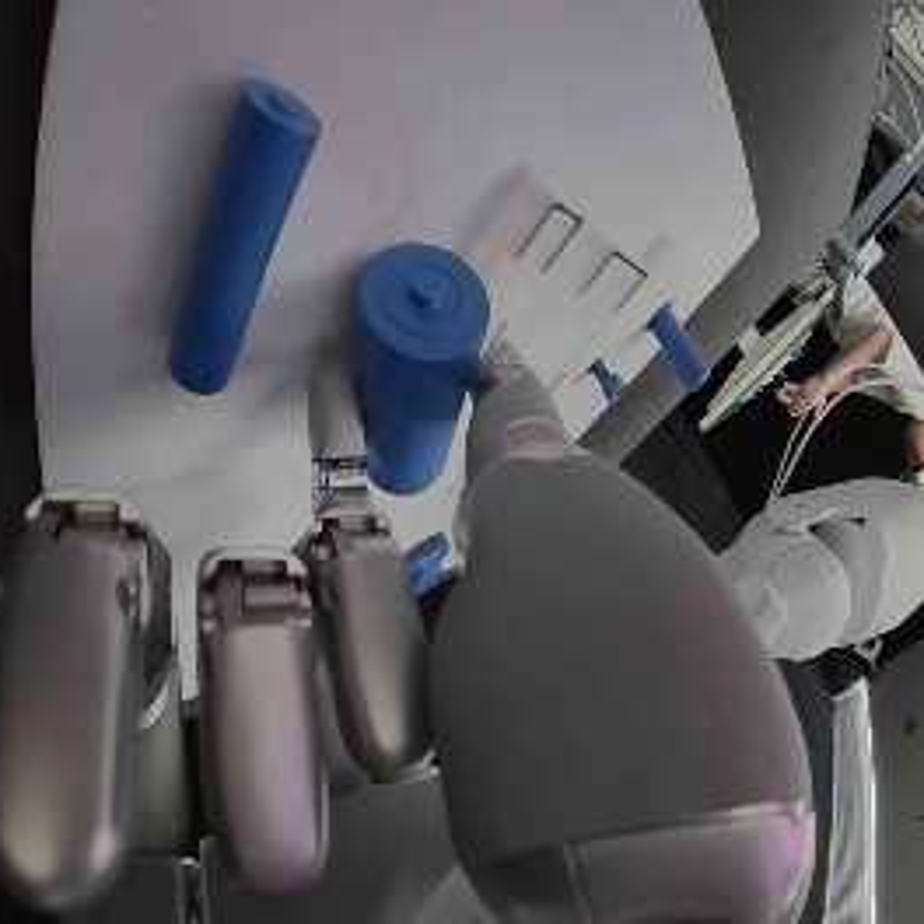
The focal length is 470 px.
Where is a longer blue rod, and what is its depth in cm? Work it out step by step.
Location: (243, 236)
Edges: (179, 388), (287, 92)
Size in the image = √((287 − 179)² + (388 − 92)²) = 315 px
Real size ≈ 4.9 cm
Depth = focal length × real size ÷ size in the image = 470 × 4.9 ÷ 315 = 7.3 cm
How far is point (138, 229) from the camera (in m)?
0.068
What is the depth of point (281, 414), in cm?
13.5
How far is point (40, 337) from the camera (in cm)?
6.8
